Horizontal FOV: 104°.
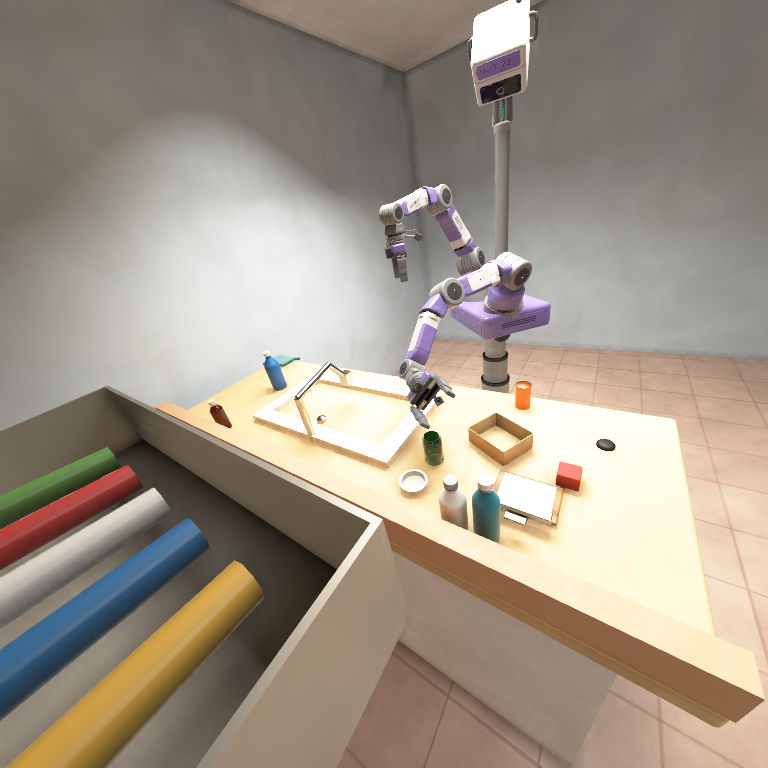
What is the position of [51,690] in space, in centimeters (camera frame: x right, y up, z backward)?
(-19.3, -17.8, -17.3)

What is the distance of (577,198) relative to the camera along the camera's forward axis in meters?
2.544

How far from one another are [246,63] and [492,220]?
2.265 meters

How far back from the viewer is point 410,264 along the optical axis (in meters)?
3.322

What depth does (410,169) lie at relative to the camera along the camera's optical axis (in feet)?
10.061

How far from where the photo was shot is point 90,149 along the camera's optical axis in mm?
1228

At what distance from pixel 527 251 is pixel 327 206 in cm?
195.8

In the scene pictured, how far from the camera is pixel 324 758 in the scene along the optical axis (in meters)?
0.125

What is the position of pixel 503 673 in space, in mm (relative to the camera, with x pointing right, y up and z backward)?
(338, -820, -847)

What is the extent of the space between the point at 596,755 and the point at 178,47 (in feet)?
10.584

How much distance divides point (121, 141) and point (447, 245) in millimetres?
2791

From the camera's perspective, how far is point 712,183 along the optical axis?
211.3cm

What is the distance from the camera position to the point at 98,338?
1329 millimetres

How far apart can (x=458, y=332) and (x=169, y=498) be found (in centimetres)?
376.8

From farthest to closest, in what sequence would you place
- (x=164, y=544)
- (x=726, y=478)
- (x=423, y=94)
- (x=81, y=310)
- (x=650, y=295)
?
(x=423, y=94), (x=650, y=295), (x=726, y=478), (x=81, y=310), (x=164, y=544)

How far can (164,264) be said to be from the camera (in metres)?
1.487

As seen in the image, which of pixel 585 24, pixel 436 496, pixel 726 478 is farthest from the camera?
pixel 585 24

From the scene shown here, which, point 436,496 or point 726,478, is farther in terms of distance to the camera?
point 726,478

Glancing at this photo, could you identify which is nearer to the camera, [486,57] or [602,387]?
[486,57]

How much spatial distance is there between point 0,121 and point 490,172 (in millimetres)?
3094

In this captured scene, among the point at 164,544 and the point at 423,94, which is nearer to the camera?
the point at 164,544

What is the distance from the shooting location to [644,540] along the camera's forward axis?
1.981 feet

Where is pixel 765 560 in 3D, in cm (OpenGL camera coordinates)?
(162.7, -75.3, -127.6)
